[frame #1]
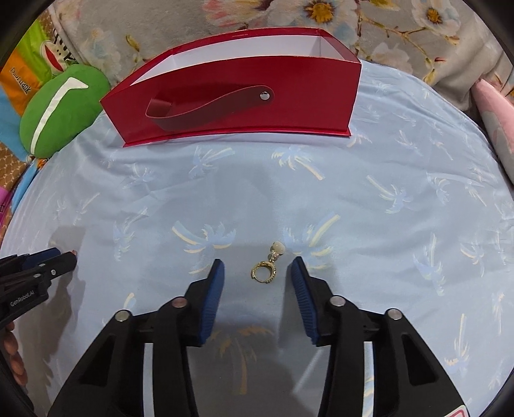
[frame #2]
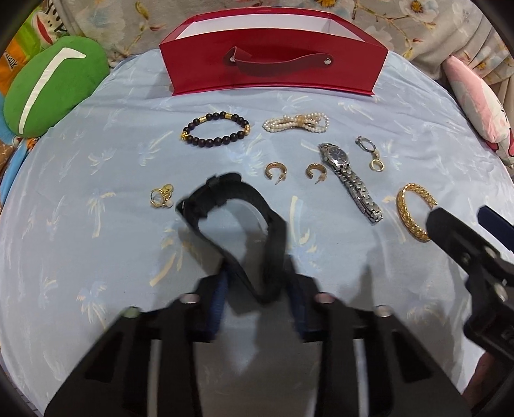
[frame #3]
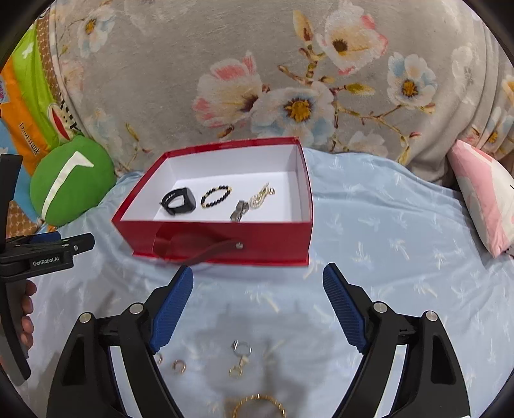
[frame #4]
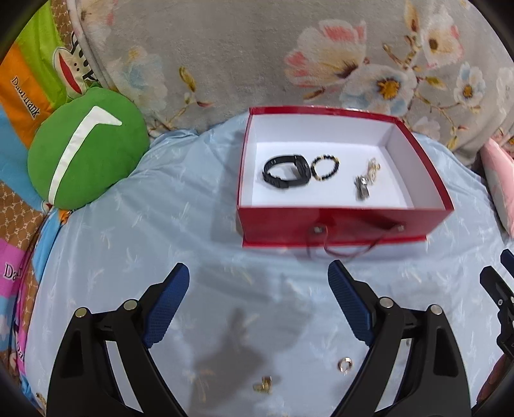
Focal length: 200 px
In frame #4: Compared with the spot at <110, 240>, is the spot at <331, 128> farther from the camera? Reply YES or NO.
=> YES.
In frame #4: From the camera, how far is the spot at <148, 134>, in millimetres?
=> 470 millimetres.
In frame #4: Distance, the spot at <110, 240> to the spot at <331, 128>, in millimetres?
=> 491 millimetres.
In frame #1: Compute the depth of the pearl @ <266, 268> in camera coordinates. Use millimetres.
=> 128 millimetres.
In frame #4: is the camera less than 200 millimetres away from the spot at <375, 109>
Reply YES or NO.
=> NO.
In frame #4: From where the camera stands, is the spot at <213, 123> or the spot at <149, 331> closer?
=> The spot at <149, 331>.
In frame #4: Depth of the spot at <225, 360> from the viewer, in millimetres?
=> 177 millimetres.
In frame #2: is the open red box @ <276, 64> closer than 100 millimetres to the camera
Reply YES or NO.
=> NO.
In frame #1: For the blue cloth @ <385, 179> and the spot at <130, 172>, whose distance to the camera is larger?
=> The spot at <130, 172>.
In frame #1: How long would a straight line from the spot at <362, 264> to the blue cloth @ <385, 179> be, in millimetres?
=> 98 millimetres.
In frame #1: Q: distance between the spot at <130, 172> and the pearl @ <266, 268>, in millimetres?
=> 195 millimetres.
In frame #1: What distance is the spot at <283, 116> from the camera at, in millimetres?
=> 199 millimetres.
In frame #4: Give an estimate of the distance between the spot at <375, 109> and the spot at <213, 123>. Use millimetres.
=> 426 millimetres.
